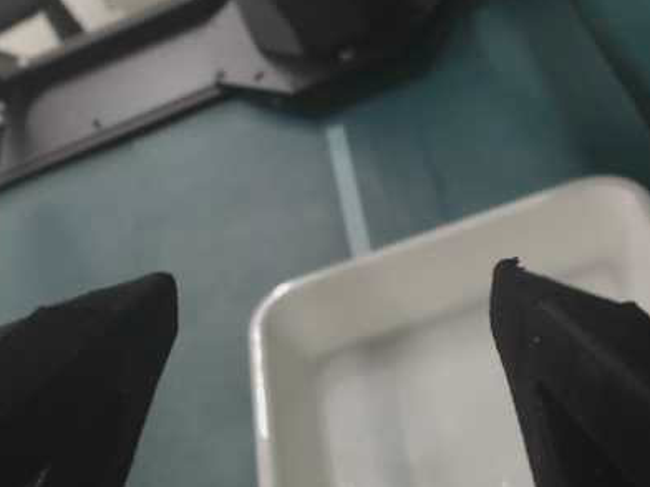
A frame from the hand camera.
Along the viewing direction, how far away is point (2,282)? about 790 millimetres
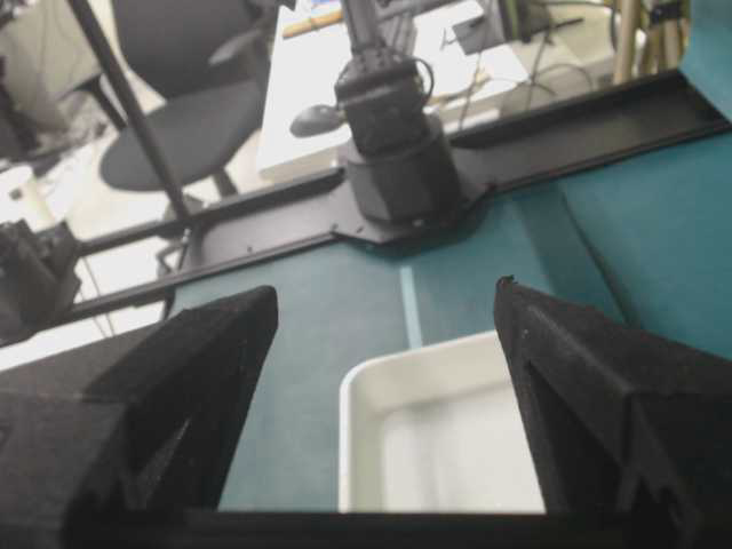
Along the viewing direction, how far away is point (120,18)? about 2350 millimetres
